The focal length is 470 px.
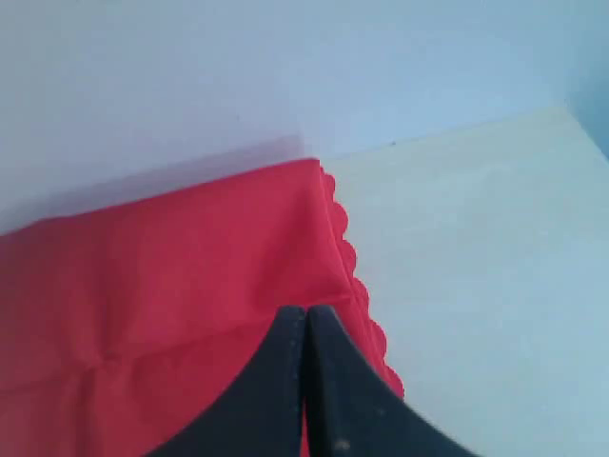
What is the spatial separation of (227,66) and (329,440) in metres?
0.308

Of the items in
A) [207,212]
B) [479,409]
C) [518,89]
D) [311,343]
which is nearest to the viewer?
[311,343]

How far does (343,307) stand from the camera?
1.189 feet

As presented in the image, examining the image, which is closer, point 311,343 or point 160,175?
point 311,343

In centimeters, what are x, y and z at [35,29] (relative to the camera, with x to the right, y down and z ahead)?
(-15.5, -10.5, 27.4)

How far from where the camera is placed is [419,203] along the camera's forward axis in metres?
0.433

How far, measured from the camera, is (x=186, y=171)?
432 millimetres

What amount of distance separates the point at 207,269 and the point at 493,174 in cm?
27.7

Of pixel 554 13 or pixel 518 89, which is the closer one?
pixel 554 13

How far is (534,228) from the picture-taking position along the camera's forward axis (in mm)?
413

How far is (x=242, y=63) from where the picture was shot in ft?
1.104

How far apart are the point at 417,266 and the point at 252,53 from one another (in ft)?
0.714

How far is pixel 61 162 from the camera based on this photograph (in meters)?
0.377

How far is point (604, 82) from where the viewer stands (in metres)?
0.468

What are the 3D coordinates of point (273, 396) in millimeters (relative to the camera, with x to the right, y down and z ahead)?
(-5, 30, 76)

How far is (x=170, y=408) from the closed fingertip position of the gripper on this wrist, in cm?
26.1

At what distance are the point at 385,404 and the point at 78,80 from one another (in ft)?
1.021

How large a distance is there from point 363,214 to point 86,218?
23.8 cm

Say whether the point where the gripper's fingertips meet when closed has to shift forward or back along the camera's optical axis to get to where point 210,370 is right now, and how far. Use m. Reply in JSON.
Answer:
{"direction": "forward", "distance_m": 0.229}

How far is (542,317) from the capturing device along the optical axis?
37.3cm

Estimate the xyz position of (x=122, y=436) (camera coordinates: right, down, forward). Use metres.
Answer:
(-0.125, 0.157, 0.328)

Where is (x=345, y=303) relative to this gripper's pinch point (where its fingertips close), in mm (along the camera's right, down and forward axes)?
(32, 38, 244)

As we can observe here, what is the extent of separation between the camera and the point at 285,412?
0.071 m

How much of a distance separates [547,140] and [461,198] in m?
0.115

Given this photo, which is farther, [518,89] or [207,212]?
[518,89]

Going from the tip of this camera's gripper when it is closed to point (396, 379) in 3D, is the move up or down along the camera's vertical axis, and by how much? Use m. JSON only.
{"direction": "down", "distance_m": 0.092}

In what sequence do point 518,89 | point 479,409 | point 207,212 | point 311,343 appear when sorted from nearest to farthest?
point 311,343
point 479,409
point 207,212
point 518,89
